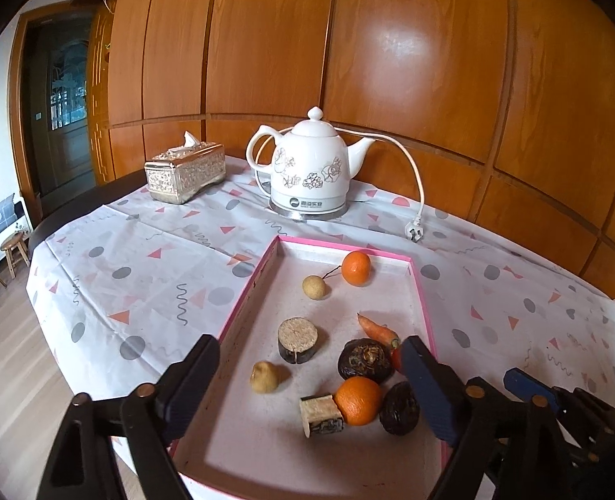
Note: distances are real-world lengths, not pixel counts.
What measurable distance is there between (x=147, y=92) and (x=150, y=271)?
82.9cm

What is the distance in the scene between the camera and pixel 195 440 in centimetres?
13.7

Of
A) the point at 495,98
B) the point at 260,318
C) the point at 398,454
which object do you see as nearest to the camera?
the point at 398,454

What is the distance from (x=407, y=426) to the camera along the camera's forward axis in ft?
0.46

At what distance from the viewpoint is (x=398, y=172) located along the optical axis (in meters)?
0.51

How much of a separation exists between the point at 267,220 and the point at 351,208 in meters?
0.18

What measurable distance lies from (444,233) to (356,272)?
0.936ft

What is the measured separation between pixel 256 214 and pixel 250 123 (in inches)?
12.81

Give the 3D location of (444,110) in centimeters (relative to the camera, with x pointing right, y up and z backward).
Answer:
(27.2, 28.3, -40.3)

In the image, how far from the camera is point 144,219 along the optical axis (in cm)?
42.6

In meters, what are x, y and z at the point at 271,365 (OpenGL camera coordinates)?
(-0.028, -0.089, -0.183)

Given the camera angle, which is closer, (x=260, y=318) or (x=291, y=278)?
(x=260, y=318)

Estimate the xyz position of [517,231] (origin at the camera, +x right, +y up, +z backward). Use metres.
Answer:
(0.472, 0.050, -0.433)

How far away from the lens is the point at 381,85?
17.11 inches

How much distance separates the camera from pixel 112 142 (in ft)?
3.02

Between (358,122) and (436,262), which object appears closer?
(436,262)

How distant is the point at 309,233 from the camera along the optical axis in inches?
15.57

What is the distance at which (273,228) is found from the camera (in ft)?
1.32

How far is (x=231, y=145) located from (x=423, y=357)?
72.2 cm

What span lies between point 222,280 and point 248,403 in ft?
0.54

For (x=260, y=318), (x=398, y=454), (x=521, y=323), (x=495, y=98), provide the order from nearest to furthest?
1. (x=398, y=454)
2. (x=260, y=318)
3. (x=521, y=323)
4. (x=495, y=98)

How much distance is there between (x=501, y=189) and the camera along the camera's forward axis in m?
0.42
